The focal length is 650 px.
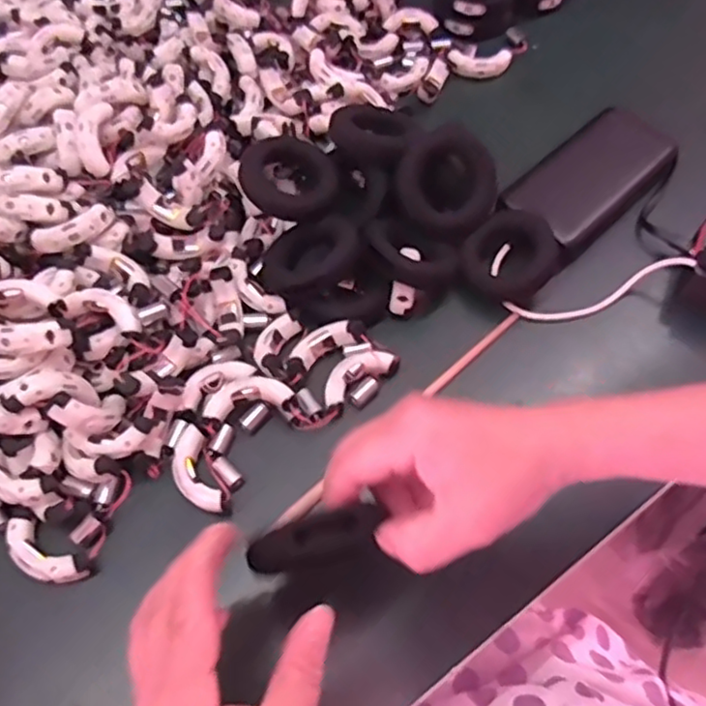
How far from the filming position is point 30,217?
44.1 cm

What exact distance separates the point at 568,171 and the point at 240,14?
33.3 cm

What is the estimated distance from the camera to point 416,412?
0.938 ft

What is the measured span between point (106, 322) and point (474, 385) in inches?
9.62

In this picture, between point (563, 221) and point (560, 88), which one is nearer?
point (563, 221)

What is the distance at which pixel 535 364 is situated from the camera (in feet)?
1.500

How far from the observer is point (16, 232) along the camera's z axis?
0.443m

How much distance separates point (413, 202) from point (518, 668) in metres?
0.348

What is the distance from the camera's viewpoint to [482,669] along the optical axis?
48.3cm

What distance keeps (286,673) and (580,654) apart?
0.316 metres

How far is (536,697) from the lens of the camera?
0.426m

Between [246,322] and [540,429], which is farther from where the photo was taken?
[246,322]

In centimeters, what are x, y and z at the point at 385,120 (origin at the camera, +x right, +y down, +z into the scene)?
(2.5, -18.1, 50.9)

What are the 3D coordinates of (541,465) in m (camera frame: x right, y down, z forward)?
(0.083, 0.050, 0.284)

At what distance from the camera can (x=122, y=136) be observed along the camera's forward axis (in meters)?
0.487

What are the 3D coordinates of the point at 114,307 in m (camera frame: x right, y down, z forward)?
(-0.151, -0.029, 0.412)

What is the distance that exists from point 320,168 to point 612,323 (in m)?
0.244

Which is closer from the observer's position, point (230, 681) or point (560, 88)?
point (230, 681)

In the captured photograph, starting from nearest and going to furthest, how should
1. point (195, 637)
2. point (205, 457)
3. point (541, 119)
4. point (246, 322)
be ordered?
point (195, 637), point (205, 457), point (246, 322), point (541, 119)

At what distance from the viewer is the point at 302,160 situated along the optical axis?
1.574ft

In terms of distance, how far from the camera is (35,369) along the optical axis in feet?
1.268

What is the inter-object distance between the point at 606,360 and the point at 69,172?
41.1 centimetres

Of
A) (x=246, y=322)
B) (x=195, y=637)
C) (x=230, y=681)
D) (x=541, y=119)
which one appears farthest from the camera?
(x=541, y=119)
